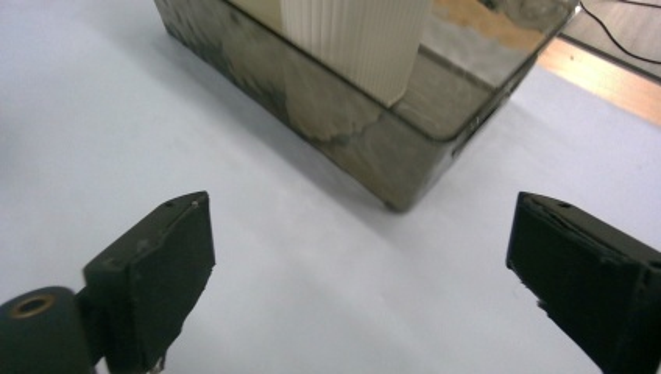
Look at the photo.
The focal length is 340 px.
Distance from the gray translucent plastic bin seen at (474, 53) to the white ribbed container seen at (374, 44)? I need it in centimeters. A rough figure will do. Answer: About 12 cm.
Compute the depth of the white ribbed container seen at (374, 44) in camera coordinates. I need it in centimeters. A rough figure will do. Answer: About 19 cm.
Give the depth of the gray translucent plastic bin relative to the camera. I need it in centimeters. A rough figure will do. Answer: About 27 cm.
